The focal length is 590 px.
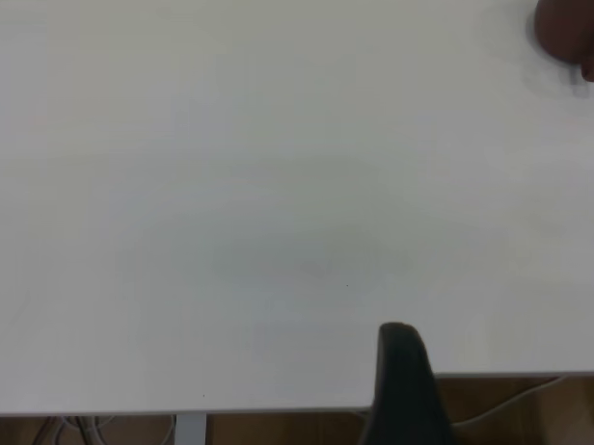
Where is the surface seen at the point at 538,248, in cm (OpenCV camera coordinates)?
(20.1, 2.1, 49.5)

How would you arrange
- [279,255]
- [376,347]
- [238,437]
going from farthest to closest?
[238,437] → [279,255] → [376,347]

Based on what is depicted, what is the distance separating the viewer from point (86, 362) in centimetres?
46.3

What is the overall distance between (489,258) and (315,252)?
0.144 metres

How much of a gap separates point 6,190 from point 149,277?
0.522ft

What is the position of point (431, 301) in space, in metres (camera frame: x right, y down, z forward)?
(0.109, 0.065, 0.477)

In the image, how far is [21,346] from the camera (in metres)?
0.470

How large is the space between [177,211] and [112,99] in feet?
0.456

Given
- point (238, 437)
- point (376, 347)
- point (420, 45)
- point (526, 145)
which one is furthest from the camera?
point (238, 437)

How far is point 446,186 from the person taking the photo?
521 millimetres

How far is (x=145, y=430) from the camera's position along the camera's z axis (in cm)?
124.6

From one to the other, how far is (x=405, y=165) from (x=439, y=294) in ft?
0.403

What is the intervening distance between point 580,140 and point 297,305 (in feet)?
0.979

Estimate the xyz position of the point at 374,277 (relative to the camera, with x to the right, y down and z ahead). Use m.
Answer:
(0.064, 0.046, 0.487)

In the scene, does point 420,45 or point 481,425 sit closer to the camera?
point 420,45

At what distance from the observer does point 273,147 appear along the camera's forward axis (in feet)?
1.779

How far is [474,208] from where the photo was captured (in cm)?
51.1

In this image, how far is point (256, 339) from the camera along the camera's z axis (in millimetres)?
468

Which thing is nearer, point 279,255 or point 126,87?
point 279,255

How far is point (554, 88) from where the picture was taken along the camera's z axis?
562 mm

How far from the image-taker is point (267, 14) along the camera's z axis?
61.0 cm

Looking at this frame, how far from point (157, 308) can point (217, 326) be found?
2.03 inches
